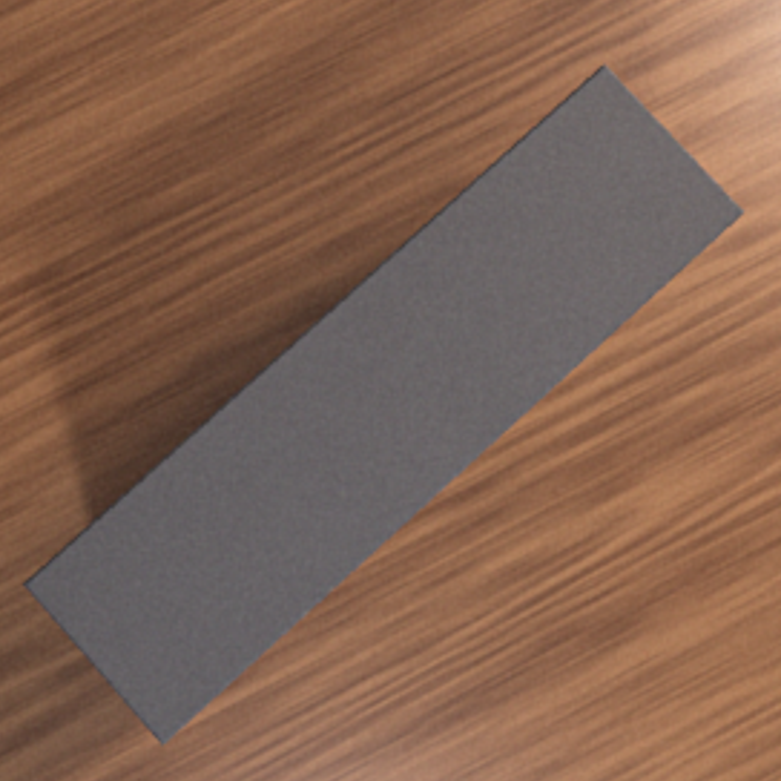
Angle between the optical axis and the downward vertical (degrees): 5
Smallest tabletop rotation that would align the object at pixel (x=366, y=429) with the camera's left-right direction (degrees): 42
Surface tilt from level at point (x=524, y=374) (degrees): 0
